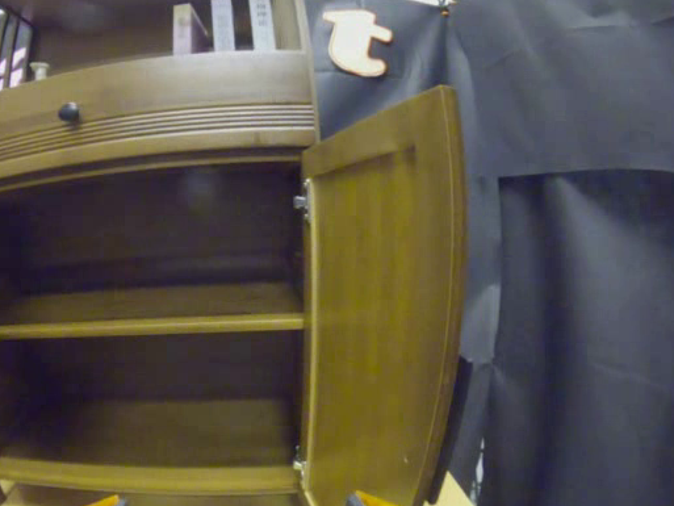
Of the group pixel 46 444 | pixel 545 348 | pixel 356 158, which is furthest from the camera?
pixel 545 348

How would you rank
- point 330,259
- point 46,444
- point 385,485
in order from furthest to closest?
point 46,444, point 330,259, point 385,485

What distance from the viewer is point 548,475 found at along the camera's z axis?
0.790m

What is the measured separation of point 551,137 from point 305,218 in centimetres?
72.3

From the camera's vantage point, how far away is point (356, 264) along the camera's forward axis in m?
0.355

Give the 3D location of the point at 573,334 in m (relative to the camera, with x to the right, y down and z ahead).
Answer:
(0.534, 0.162, 0.809)

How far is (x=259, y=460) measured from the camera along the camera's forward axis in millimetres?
560

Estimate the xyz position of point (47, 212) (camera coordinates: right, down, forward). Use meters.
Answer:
(-0.529, -0.117, 0.655)

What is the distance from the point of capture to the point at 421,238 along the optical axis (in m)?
0.255

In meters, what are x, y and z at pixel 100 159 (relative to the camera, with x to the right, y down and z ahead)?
(-0.257, -0.135, 0.415)

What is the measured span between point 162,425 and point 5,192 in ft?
1.723

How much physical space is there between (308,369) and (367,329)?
0.189m

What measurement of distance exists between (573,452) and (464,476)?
0.522 metres

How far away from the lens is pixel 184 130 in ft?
1.437

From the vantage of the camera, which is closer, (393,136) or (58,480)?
(393,136)

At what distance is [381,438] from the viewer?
28.7cm

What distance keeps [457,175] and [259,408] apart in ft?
2.219

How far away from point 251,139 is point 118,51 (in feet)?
1.883

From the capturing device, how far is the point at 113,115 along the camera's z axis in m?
0.418

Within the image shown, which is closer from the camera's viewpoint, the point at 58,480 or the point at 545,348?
the point at 58,480

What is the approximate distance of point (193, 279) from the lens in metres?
0.726

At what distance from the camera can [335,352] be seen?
0.407 meters

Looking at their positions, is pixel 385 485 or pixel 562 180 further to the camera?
pixel 562 180
